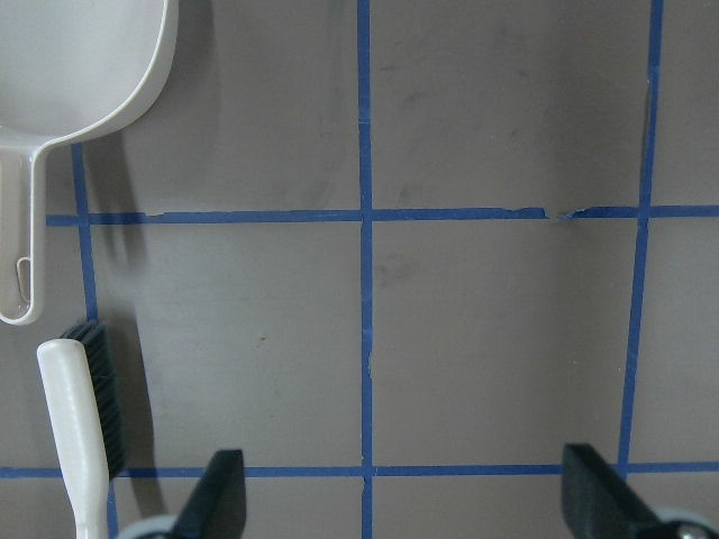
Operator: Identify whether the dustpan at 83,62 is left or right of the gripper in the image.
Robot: Left, I think.
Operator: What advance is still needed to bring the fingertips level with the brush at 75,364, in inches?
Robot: Around 10.0 in to go.
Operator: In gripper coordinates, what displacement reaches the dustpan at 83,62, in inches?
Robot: Move 9.6 in to the left, 7.9 in up and 11.3 in forward.
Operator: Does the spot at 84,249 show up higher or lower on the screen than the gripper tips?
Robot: In the camera image, the spot at 84,249 appears higher than the gripper tips.
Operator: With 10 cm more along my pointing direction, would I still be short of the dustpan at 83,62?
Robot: yes
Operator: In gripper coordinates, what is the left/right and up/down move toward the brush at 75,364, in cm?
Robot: In gripper coordinates, pointing the fingers straight at the brush at 75,364 calls for a shift of 24.4 cm to the left and 4.4 cm down.
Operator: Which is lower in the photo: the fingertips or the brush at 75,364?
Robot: The fingertips are lower in the photo.
